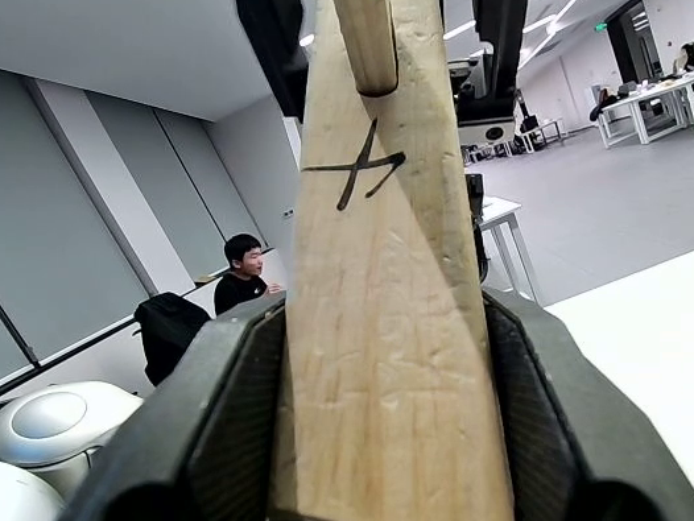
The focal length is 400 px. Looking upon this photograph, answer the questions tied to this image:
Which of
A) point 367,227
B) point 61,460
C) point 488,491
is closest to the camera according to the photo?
point 488,491

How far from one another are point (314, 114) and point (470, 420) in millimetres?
79

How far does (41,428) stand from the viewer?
273 mm

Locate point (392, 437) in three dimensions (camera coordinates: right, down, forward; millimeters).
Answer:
(8, 30, 67)

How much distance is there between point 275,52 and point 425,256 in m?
0.086

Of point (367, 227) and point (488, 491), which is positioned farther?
point (367, 227)

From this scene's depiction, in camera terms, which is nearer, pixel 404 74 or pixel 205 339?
pixel 205 339

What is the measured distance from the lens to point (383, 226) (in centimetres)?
8.4

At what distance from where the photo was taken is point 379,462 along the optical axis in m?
0.066

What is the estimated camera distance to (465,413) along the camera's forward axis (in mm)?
66

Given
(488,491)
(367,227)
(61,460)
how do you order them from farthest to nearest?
1. (61,460)
2. (367,227)
3. (488,491)

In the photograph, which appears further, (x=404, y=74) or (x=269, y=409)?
(x=404, y=74)

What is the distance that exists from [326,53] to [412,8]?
0.091 ft

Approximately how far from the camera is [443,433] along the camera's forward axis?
6.5cm

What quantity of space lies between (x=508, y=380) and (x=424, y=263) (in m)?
0.027

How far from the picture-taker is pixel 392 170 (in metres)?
0.089

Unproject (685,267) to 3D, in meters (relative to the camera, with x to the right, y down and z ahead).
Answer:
(0.600, 0.011, 0.667)

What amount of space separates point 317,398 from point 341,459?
11mm

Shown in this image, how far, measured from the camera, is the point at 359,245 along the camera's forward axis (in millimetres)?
84

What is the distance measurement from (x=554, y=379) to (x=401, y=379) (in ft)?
0.083

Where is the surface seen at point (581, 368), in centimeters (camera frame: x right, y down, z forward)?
(3.6, 1.7, 5.9)

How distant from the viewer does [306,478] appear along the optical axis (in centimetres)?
6.9

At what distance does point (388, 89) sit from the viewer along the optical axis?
98mm
